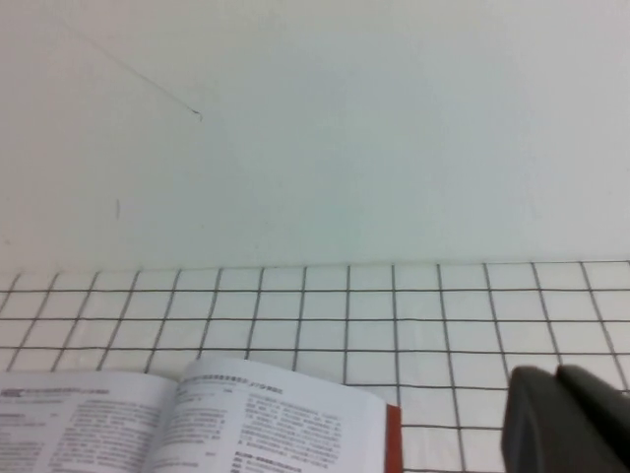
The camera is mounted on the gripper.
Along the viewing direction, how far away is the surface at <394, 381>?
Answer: 21.2 in.
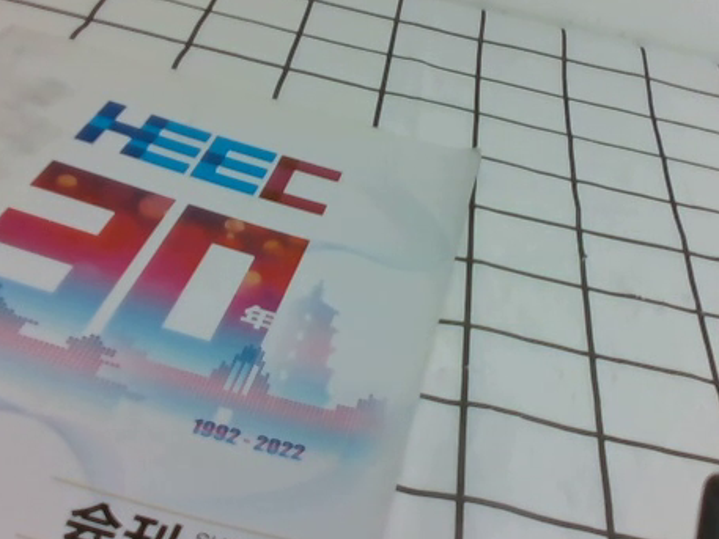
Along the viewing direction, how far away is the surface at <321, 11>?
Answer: 20.5 in.
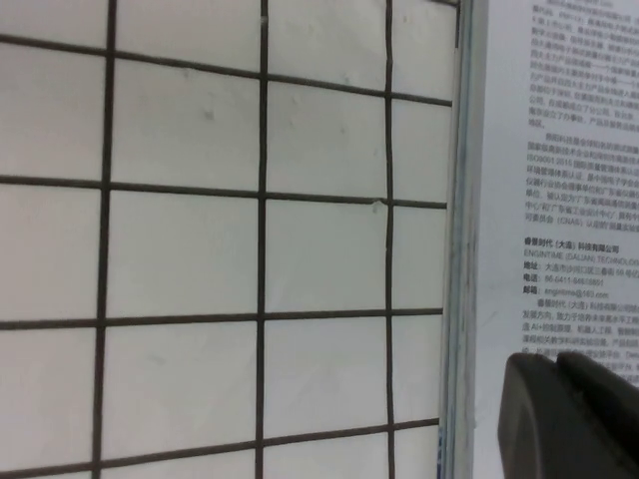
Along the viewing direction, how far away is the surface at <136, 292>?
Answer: 7.9 in.
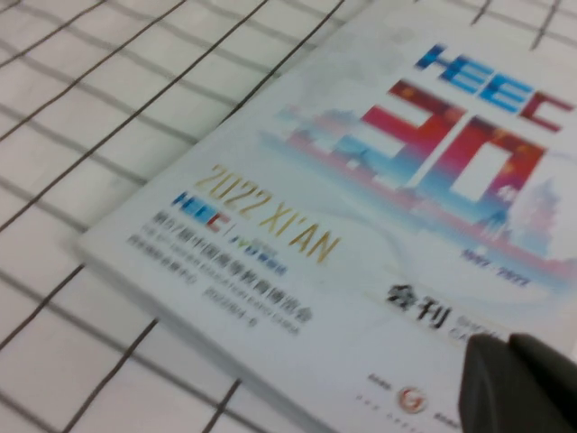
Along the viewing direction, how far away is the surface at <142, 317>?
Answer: 9.9 in.
